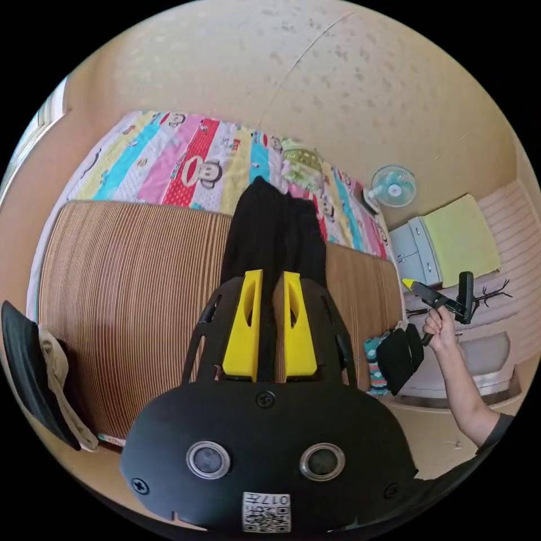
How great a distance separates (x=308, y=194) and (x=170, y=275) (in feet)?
2.55

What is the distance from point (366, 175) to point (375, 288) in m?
1.04

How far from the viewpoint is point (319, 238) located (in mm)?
708

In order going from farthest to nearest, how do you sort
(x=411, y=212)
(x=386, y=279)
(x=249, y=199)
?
(x=411, y=212), (x=386, y=279), (x=249, y=199)

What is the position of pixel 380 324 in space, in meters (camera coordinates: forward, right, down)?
(0.788, 0.625, 0.288)

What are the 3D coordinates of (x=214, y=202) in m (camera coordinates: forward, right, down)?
(0.539, -0.227, -0.280)

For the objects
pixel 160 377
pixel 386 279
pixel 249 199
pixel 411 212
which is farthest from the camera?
pixel 411 212

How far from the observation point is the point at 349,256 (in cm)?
79.7

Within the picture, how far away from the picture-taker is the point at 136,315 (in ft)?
1.11

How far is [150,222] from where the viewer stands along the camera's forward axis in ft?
1.35

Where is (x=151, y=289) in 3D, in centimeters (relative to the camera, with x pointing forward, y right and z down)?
(37.8, -35.8, 4.0)

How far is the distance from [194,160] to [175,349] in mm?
748

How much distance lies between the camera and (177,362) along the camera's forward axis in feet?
1.18

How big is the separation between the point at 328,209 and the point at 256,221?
0.50m

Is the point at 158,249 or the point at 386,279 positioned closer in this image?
the point at 158,249

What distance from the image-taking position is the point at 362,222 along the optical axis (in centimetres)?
99.2

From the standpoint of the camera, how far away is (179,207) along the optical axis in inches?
18.43

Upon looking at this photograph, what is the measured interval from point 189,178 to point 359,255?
3.086ft

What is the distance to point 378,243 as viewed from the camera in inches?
39.93

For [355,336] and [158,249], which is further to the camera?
[355,336]

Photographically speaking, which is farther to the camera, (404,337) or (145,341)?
(404,337)

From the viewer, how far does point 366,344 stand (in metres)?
0.69

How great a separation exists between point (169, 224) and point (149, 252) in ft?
0.38
